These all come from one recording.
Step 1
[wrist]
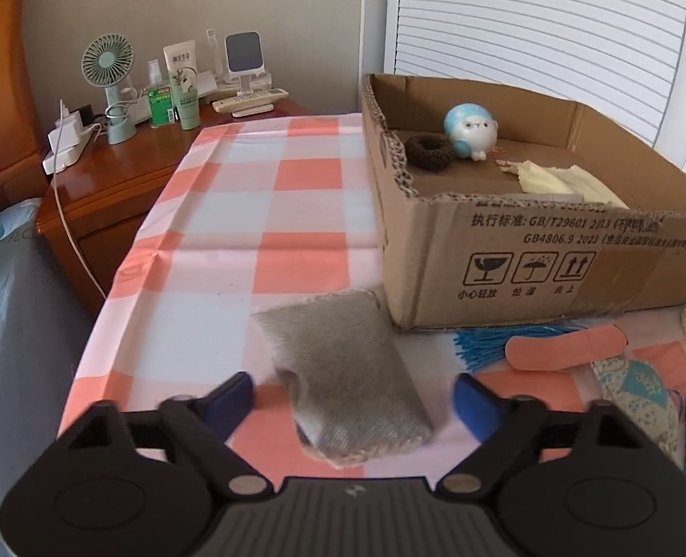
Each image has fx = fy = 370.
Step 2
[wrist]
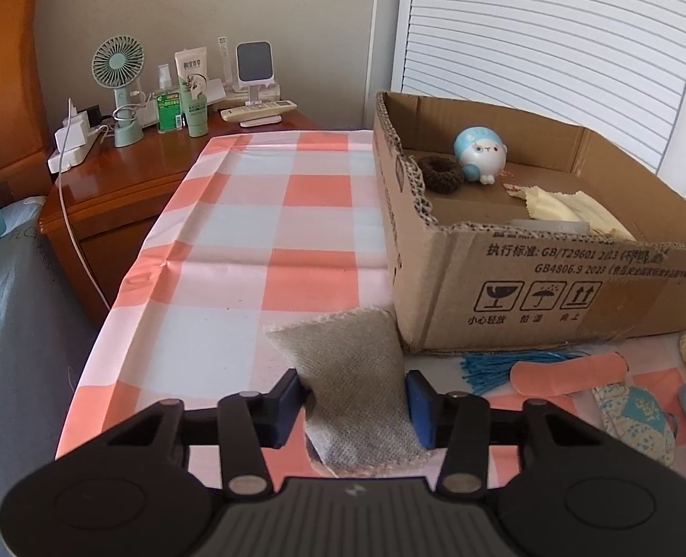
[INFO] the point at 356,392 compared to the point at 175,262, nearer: point at 356,392
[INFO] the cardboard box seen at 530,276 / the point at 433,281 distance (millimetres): 44
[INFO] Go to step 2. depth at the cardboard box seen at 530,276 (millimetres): 141
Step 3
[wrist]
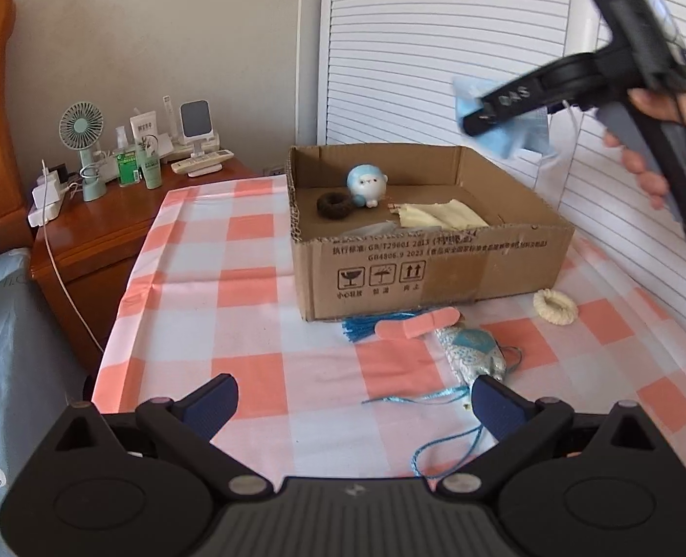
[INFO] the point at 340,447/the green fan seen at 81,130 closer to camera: point at 340,447
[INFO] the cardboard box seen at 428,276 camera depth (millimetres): 284
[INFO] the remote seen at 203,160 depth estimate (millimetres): 696
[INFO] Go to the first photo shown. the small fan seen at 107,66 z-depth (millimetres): 461
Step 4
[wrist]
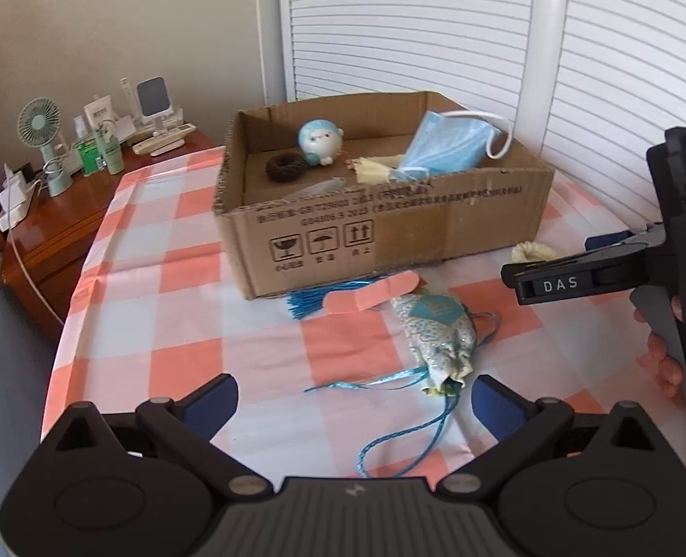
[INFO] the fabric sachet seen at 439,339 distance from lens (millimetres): 199
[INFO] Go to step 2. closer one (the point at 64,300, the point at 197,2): point at 64,300
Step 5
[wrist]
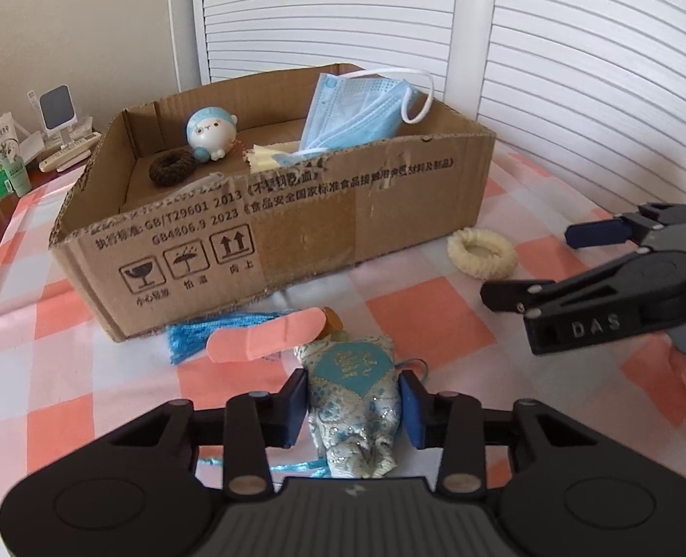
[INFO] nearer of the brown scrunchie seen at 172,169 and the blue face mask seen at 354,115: blue face mask
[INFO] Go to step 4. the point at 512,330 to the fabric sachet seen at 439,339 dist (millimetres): 70
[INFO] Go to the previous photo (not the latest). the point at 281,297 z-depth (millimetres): 264
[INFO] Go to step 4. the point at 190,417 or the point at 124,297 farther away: point at 124,297
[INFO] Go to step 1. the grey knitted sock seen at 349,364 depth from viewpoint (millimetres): 141
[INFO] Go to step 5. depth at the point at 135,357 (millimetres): 179
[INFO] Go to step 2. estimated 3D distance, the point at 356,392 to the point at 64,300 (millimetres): 540
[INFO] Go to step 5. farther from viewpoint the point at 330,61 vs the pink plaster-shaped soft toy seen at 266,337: point at 330,61
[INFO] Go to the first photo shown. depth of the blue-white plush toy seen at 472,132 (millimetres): 270
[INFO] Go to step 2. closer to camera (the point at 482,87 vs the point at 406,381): point at 406,381
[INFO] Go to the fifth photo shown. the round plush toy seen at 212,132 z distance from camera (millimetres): 282
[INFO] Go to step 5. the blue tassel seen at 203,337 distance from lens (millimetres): 183
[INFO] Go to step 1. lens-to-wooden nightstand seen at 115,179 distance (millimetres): 437
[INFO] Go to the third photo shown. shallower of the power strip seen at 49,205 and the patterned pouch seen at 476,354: patterned pouch
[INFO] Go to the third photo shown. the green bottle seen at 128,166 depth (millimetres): 642
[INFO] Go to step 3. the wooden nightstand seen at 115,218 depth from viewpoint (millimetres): 557
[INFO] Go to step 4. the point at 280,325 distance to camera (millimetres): 246
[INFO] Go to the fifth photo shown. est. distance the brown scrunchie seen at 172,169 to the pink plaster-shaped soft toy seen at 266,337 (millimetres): 190
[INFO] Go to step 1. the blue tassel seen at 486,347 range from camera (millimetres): 168
